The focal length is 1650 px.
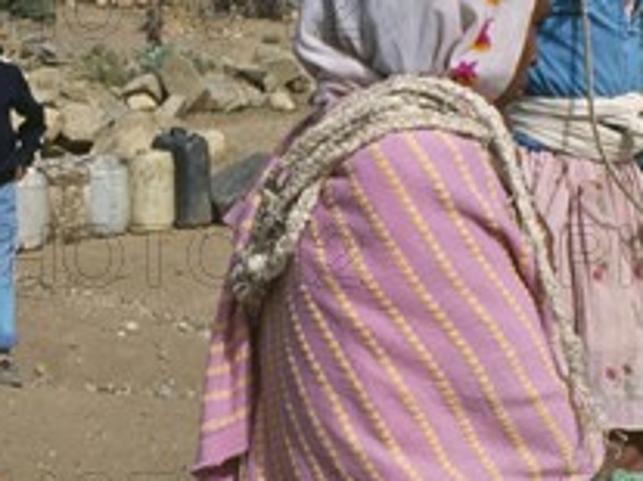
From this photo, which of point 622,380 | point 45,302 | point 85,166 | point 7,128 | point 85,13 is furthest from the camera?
point 85,13

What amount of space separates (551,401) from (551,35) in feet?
5.34

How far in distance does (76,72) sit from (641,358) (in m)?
11.9

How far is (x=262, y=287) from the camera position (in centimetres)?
243

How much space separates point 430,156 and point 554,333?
1.08 feet

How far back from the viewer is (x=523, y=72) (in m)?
2.62

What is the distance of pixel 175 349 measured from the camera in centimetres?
715

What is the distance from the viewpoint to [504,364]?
226cm

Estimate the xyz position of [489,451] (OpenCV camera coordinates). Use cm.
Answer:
(23, 29, 228)

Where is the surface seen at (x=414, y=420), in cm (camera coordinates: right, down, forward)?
(13, 25, 225)

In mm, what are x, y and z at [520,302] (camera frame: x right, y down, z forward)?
(276, 87, 2311)

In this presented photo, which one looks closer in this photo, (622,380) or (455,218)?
(455,218)

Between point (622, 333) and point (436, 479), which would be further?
point (622, 333)

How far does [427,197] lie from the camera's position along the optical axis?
7.44 ft

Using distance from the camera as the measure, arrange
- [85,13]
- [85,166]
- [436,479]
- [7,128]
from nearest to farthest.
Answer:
1. [436,479]
2. [7,128]
3. [85,166]
4. [85,13]

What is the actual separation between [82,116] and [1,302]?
5227mm

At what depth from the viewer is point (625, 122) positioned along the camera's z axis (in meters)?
3.80

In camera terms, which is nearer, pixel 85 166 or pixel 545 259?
pixel 545 259

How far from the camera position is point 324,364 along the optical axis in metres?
2.29

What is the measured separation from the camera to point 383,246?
7.44ft

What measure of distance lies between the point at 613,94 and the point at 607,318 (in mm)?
513

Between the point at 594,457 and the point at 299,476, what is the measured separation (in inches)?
17.0

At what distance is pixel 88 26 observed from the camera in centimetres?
2400
